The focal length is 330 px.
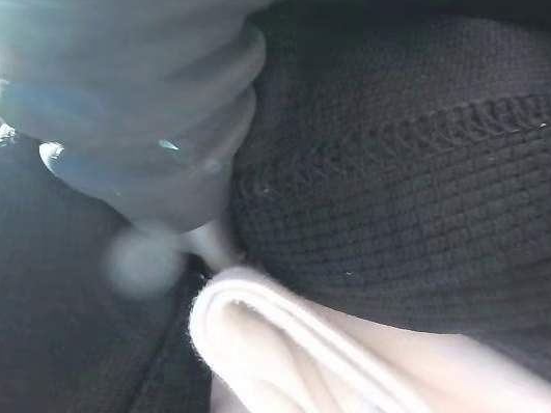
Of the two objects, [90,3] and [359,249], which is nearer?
[90,3]

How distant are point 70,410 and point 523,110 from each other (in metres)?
0.106

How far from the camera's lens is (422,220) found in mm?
59

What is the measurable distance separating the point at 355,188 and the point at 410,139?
0.014 m

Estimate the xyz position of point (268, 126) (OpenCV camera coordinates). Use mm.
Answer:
(-1, -16, 64)

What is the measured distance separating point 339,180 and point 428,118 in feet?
0.068

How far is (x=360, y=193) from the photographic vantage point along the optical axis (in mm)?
61

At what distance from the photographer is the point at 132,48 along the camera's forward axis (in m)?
0.054

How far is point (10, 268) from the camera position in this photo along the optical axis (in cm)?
7.9

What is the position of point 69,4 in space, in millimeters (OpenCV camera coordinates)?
(-23, -22, 37)

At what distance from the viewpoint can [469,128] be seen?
6.0cm

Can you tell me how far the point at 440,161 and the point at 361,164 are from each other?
0.015 metres

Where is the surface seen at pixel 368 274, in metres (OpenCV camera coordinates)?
(0.017, 0.013, 0.060)

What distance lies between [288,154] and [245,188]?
0.010 meters

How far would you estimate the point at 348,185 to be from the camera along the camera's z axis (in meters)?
0.061

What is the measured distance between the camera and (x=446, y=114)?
0.202ft

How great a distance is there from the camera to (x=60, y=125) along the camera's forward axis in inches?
2.50

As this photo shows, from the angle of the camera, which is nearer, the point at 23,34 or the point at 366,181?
the point at 23,34

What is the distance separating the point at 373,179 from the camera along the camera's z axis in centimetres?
6.1
